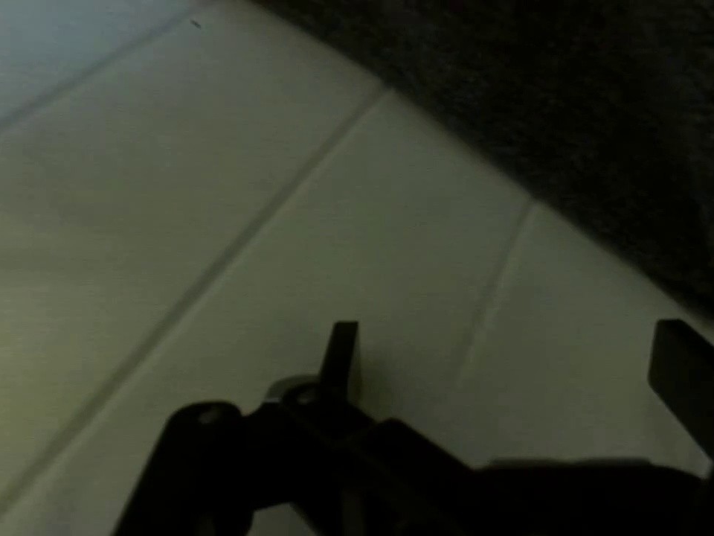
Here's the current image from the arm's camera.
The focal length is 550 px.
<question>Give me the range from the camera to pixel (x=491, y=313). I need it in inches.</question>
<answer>~7.6in</answer>
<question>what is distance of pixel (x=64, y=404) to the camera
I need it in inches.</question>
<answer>~6.3in</answer>
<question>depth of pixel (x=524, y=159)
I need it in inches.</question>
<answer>~8.6in</answer>
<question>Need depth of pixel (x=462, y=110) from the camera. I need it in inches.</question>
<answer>~8.8in</answer>
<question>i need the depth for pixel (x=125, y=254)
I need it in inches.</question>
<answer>~7.3in</answer>
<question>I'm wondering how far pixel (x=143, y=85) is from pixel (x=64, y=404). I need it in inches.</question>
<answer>~5.0in</answer>
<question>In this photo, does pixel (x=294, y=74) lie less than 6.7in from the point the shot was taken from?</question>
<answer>no</answer>
